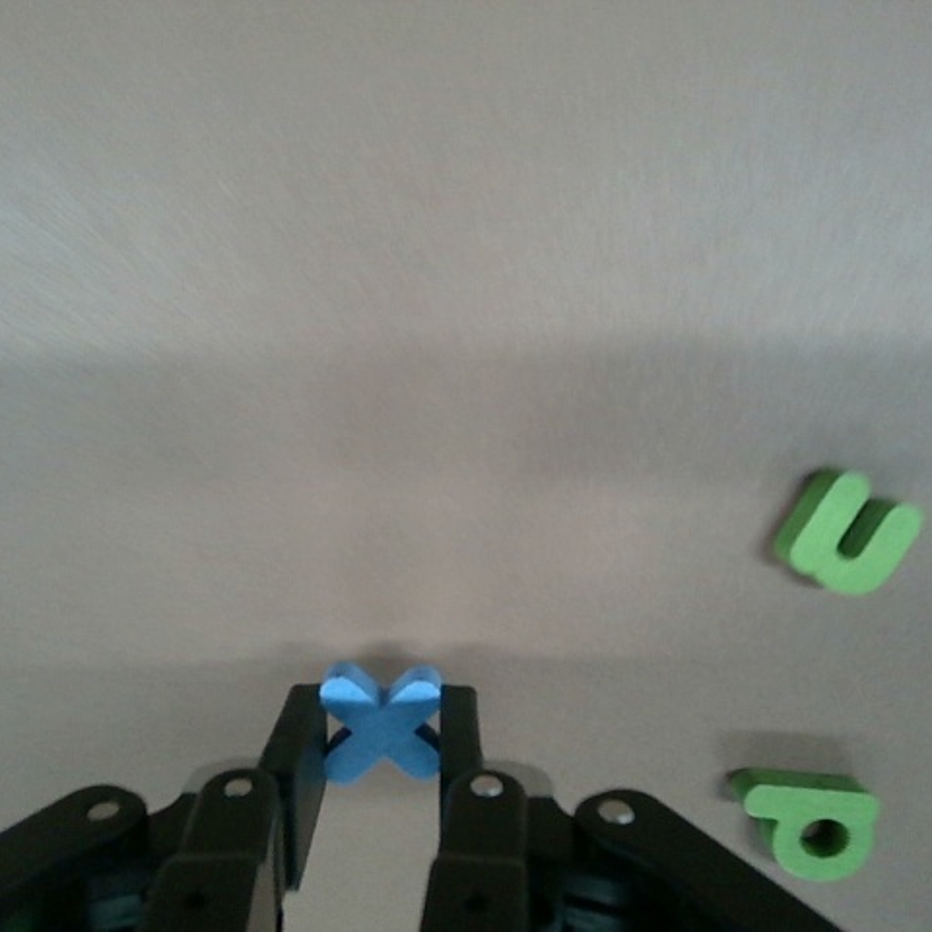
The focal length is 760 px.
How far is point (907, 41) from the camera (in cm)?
15.3
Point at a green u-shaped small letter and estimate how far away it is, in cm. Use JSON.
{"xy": [845, 538], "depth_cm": 17.0}
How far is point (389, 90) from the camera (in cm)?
15.2
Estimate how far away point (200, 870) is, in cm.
9.0
